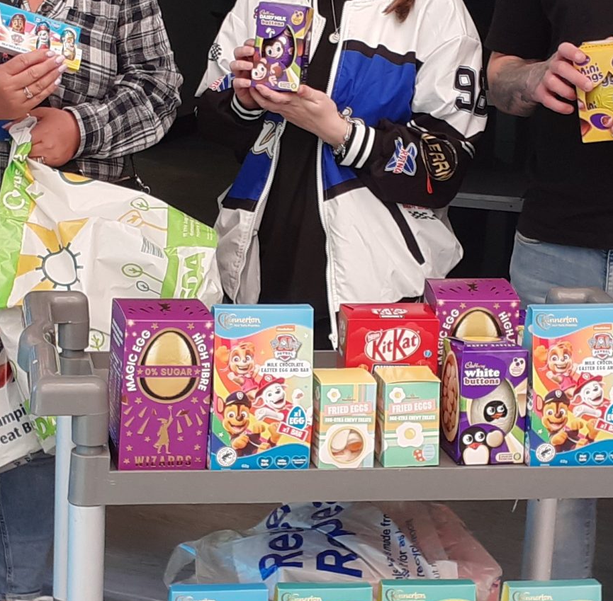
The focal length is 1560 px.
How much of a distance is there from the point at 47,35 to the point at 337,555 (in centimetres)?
99

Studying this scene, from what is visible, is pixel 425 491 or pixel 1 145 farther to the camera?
pixel 1 145

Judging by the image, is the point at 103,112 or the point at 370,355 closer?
the point at 370,355

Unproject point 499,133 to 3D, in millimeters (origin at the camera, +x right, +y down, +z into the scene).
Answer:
(732, -635, 6041)

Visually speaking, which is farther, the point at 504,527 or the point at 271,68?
the point at 504,527

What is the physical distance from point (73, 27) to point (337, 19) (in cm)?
46

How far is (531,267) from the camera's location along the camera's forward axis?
2.89 metres

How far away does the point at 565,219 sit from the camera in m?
2.81

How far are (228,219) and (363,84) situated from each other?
35 cm

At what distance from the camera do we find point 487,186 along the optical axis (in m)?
4.08

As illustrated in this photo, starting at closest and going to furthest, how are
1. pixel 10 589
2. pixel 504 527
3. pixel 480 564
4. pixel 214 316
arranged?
pixel 214 316, pixel 480 564, pixel 10 589, pixel 504 527

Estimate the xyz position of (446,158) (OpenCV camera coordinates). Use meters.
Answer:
(0.24, -0.24, 2.71)

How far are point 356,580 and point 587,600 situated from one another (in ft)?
1.03

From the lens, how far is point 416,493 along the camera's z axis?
6.27 feet

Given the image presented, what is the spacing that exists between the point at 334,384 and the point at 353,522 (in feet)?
1.54

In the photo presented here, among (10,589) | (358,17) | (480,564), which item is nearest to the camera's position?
(480,564)

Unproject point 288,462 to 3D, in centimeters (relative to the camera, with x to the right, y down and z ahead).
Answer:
(-2, 20, 188)

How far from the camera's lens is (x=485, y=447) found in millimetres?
1926

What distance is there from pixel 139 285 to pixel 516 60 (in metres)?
0.82

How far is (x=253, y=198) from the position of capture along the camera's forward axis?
2.79 metres

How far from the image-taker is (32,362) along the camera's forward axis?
2.07 metres

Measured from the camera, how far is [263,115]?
279 centimetres

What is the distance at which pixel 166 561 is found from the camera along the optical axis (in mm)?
3979
